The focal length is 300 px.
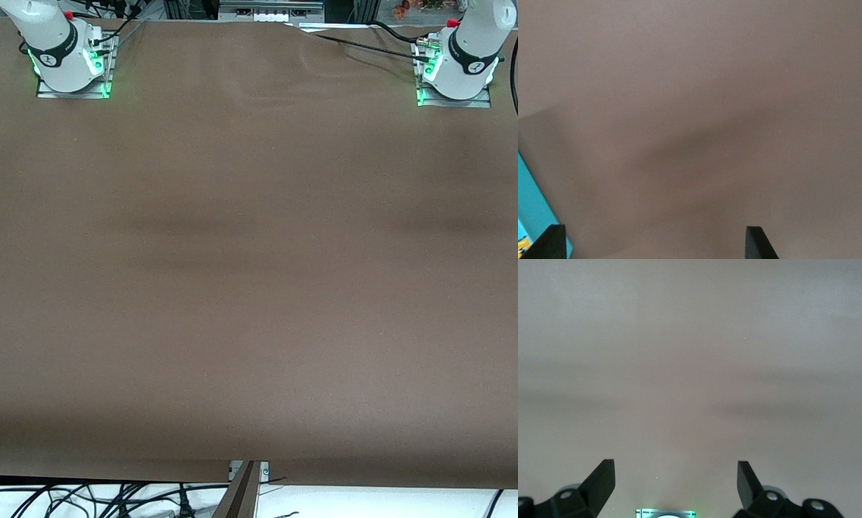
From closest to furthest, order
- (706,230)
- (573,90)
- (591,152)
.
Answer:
(573,90)
(591,152)
(706,230)

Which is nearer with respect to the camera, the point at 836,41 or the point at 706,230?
the point at 836,41

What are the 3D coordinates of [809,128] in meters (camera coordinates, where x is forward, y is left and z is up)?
(0.569, -0.219, 0.002)

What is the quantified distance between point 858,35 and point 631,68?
1.293 ft

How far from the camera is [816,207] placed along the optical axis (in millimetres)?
619

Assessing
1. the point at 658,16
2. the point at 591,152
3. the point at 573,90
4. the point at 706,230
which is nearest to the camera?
the point at 658,16

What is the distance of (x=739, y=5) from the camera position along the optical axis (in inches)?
19.75

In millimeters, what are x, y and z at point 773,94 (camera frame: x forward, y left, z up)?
(549, -148, 63)

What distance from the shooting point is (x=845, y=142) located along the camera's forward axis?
57.7 cm

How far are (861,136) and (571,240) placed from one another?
0.614 m

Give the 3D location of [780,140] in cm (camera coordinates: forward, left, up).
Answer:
(57.5, -16.7, -2.1)

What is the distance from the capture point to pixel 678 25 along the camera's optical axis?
51.1 centimetres

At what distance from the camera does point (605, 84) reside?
54.0 cm

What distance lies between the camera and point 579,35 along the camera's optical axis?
0.514 metres

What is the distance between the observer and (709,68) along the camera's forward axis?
533mm

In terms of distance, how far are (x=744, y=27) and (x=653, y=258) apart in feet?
1.643

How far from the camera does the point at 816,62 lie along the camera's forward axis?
0.532m

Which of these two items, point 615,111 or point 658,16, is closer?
point 658,16

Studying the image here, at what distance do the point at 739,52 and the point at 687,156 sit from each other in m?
0.213

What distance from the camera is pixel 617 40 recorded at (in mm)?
517

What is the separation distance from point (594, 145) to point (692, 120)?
193 mm

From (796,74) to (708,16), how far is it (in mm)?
184

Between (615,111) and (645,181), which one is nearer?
(615,111)
